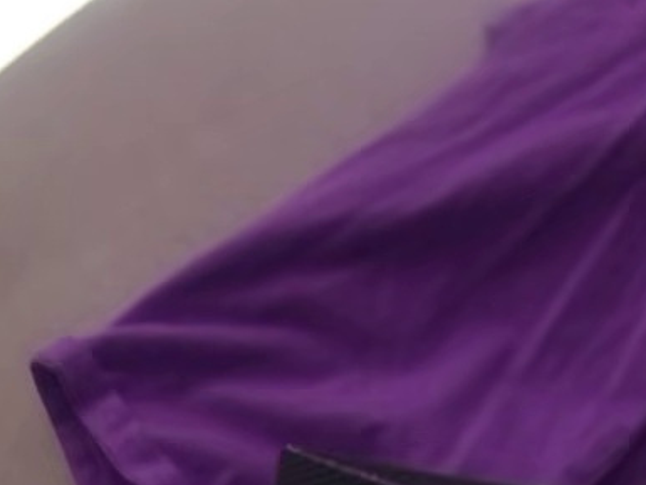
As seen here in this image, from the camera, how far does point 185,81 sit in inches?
11.66

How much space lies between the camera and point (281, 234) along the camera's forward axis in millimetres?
243

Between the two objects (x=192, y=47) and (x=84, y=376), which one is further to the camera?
(x=192, y=47)

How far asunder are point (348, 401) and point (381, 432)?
0.018m

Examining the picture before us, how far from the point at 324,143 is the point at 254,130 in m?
0.035

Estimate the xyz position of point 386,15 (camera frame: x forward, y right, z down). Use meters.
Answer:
(0.316, 0.045, -0.127)

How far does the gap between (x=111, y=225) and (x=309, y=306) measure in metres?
0.104

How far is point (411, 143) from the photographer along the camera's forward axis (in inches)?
10.33

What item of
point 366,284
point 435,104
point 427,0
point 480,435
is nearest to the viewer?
point 480,435

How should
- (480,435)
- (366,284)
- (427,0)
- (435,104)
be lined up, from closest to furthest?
(480,435)
(366,284)
(435,104)
(427,0)

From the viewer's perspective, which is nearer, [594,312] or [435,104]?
[594,312]

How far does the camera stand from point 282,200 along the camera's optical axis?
26.3 centimetres

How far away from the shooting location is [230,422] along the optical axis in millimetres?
214

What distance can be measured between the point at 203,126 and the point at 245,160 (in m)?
0.030

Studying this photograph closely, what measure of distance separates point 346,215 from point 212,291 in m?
0.065

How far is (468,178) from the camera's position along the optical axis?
0.818 feet

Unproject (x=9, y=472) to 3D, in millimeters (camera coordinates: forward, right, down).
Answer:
(213, -134, 102)

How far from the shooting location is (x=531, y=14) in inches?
12.11

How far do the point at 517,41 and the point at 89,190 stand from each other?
245mm

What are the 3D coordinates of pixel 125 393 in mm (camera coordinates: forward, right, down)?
(218, -79, 61)

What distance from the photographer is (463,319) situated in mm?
232

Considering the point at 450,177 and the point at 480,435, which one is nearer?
the point at 480,435

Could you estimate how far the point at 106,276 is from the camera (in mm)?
252
